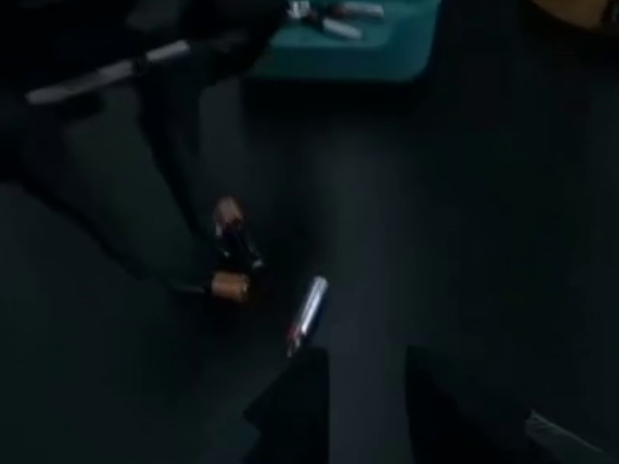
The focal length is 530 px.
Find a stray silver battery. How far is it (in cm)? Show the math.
Location: (303, 323)
Opposite edges: (289, 356), (325, 279)
Apparent span = √((325 - 289)² + (356 - 279)²) = 85 px
Actual span ≈ 4.4 cm
Depth = focal length · actual span / apparent span = 530 · 4.4 / 85 = 27.4 cm
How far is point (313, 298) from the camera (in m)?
0.270
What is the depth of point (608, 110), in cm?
31.4
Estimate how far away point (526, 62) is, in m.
0.343
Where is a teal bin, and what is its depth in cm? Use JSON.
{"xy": [308, 55], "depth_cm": 33.4}
